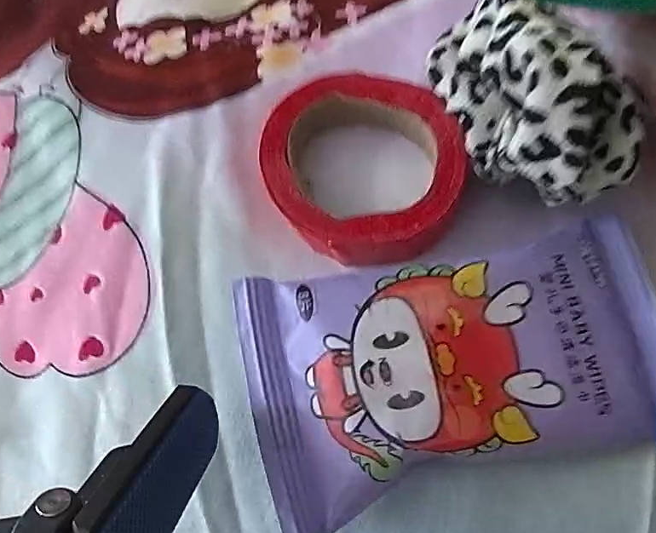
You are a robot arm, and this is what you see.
### Tell me which of the point at (256,490) and the point at (307,176) sits nearer to the lens.
point at (256,490)

### Of the point at (319,365) and the point at (213,20), is the latter farther from the camera?
yes

### Of the point at (130,292) and the point at (312,505), which has the smaller depth?
point at (312,505)

### Distance of the point at (312,505) relative to the point at (256,490)? Answer in centimeters. Number only.
2.0

### Looking at this photo, what's the depth of the point at (653,281)? Answer in centimeters. Number only.
12.9

### Estimate the distance that separates the point at (213,20) and the point at (307,176). Answer in centimeters. Number only.
7.9

